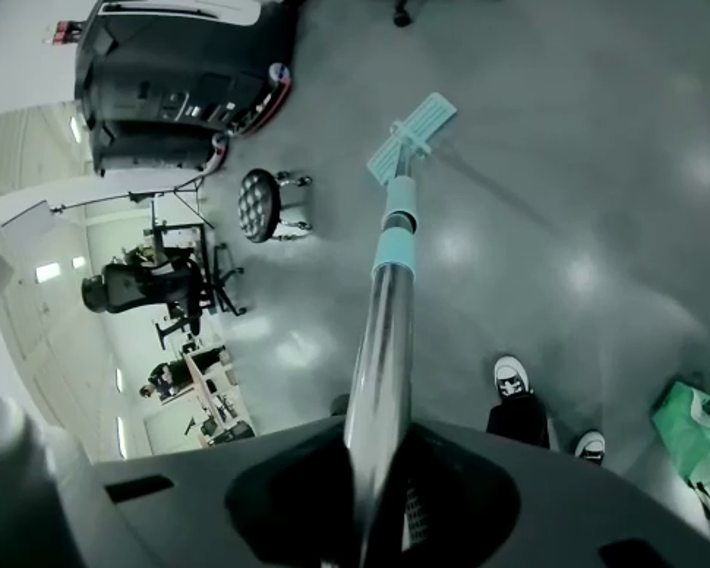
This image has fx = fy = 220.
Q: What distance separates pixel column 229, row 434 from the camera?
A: 3.999 meters
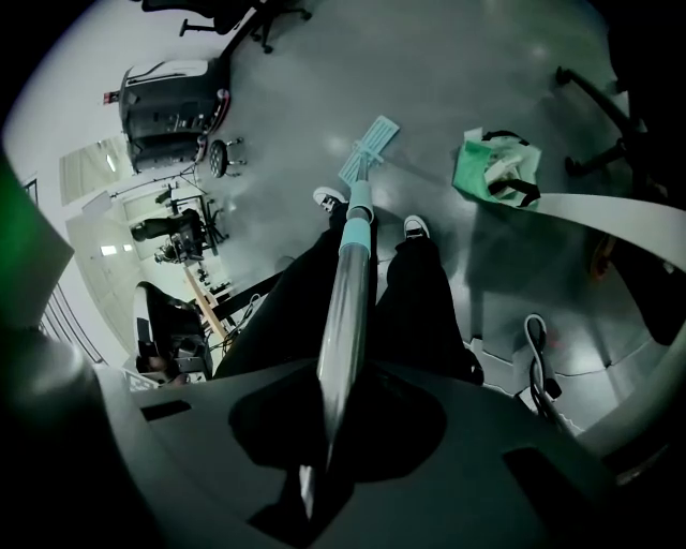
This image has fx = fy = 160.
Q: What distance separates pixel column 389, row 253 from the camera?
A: 0.801 meters
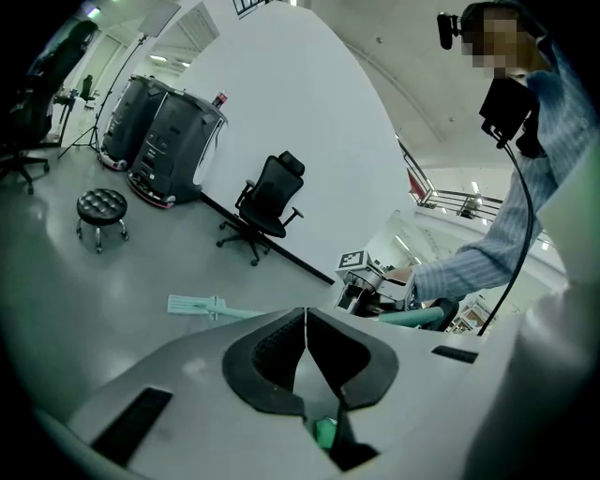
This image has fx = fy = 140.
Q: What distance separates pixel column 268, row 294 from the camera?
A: 1.209 meters
